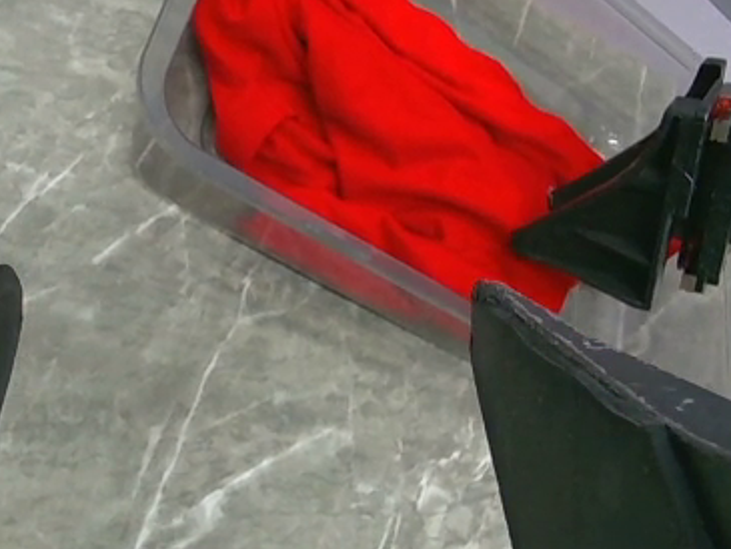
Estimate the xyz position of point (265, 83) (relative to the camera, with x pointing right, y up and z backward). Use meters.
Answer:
(-0.055, 0.106, -0.423)

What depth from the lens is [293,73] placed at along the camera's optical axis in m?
0.440

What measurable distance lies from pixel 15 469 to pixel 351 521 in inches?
6.97

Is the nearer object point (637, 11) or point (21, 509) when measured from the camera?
point (21, 509)

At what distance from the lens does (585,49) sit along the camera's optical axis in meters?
0.694

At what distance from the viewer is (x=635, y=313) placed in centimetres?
62.6

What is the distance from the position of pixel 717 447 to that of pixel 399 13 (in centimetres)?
46.6

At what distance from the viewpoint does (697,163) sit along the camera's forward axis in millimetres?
362

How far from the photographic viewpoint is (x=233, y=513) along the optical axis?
38.6 cm

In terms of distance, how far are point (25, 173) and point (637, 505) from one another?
1.128 feet

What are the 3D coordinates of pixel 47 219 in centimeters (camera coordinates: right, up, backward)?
(-15.4, 2.6, -36.4)

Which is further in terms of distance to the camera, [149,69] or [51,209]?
[51,209]

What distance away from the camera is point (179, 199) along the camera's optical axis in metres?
0.411

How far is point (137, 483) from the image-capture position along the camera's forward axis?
0.361 metres

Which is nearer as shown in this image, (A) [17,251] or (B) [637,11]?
(A) [17,251]

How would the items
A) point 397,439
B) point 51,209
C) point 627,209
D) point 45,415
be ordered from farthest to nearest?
point 397,439 → point 627,209 → point 51,209 → point 45,415

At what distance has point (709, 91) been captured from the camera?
0.383 meters

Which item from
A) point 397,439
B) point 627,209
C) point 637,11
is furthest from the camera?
point 637,11

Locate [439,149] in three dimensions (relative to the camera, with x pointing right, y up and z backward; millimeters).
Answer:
(40, 70, -441)

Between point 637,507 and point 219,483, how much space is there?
12.73 inches

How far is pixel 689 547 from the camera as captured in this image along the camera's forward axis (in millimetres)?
77

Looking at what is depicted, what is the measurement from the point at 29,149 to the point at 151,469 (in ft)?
0.543

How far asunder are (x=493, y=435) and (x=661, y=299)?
55.5cm
